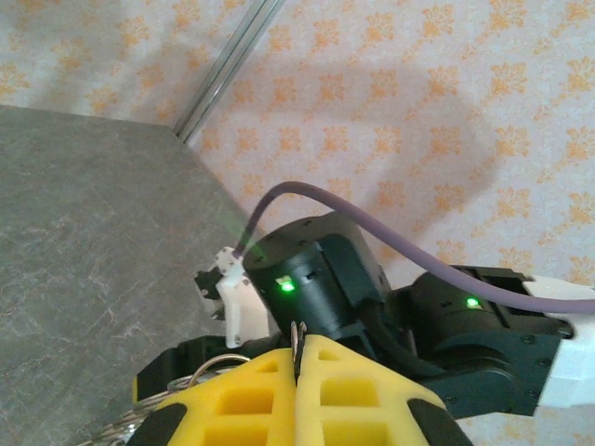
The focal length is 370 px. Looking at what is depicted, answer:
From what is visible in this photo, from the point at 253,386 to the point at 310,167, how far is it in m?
0.645

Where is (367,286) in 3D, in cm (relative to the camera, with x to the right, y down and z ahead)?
(4.0, 3.4, 19.7)

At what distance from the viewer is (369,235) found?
26.03 inches

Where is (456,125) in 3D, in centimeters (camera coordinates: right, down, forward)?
(26.1, -15.7, 58.3)

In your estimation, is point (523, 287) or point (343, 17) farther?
point (343, 17)

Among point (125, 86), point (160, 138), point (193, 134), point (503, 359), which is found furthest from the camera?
point (193, 134)

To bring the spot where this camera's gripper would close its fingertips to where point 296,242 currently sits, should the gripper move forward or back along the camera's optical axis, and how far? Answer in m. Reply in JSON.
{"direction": "forward", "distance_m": 0.111}

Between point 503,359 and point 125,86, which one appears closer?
point 503,359

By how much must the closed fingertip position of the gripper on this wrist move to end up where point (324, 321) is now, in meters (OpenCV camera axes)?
(0.016, 0.018, 0.104)

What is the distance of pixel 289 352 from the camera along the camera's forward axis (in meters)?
0.085

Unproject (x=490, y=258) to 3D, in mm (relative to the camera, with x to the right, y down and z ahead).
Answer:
(319, 56, 588)

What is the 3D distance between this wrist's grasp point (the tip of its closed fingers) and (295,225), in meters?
0.137

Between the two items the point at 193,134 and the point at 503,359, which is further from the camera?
the point at 193,134

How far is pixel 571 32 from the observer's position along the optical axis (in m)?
0.504

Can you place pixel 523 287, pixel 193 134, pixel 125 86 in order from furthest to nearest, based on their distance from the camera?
pixel 193 134 > pixel 125 86 > pixel 523 287

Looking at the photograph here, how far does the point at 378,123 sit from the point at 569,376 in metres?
0.514

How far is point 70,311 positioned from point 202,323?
0.148 m

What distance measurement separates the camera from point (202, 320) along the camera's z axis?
456 mm

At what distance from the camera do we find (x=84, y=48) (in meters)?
0.519

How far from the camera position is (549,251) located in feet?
1.807

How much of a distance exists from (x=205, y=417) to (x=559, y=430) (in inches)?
28.88

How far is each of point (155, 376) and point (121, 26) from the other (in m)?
0.508

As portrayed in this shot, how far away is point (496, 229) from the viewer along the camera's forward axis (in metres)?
0.578

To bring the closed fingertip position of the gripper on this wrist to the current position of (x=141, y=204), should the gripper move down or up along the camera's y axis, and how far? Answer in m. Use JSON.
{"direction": "up", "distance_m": 0.063}

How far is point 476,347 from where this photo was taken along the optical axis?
18.6 cm

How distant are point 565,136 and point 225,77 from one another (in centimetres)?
59.1

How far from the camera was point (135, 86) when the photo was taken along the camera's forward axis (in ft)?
2.077
